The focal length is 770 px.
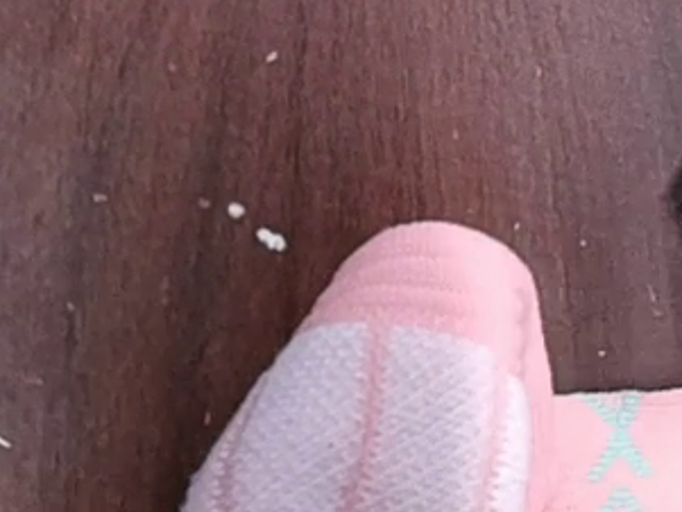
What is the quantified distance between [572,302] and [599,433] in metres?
0.027

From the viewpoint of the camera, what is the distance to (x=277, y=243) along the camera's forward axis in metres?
0.120

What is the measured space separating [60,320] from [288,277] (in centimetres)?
3.6

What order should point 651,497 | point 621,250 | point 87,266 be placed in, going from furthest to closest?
point 621,250 → point 651,497 → point 87,266

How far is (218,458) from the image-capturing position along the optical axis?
85 mm

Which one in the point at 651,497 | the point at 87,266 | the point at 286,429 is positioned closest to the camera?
the point at 286,429

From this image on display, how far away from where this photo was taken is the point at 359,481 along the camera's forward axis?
0.081 meters

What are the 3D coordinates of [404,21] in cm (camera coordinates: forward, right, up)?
(14.3, 1.3, 4.5)

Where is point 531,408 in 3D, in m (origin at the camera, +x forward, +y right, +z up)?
(0.094, 0.024, -0.019)

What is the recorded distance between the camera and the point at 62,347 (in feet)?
0.333

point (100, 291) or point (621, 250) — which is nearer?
point (100, 291)

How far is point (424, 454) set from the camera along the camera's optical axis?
3.28 inches

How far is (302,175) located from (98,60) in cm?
3.8

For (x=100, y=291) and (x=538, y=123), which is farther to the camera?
(x=538, y=123)

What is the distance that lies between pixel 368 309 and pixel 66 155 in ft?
0.166

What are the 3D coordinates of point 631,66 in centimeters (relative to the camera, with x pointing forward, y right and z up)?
(17.4, 7.1, 4.6)

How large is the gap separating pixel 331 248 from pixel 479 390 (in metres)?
0.044

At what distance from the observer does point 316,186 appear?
0.413ft

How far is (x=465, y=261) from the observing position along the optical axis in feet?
0.320

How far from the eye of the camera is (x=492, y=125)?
147mm

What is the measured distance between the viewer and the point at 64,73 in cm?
11.0

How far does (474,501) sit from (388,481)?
0.40 inches

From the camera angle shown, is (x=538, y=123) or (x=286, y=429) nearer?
(x=286, y=429)
